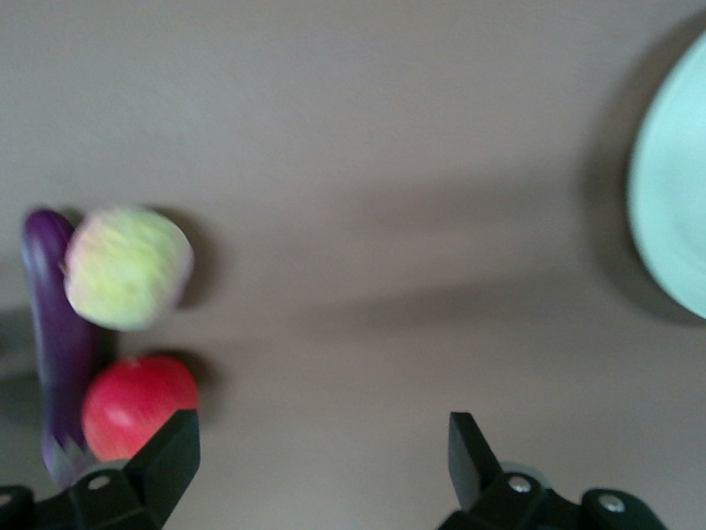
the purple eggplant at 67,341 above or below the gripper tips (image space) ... Above.
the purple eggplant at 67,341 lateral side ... Left.
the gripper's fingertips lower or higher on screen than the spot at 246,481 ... Higher.
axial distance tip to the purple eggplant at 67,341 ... 13.7 cm.
